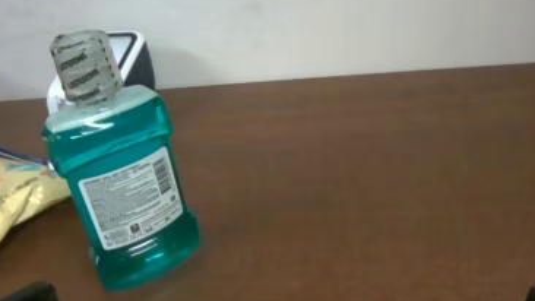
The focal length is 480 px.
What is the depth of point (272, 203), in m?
0.405
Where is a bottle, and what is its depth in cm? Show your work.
Location: (108, 133)
Edges: (62, 174), (170, 131)
Size in pixels = √((170 − 62)² + (174 − 131)²) = 116 px
Physical size ≈ 6.9 cm
Distance = focal length × physical size ÷ size in pixels = 480 × 6.9 ÷ 116 = 28.6 cm
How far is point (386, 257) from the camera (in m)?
0.336
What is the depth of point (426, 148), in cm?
45.4
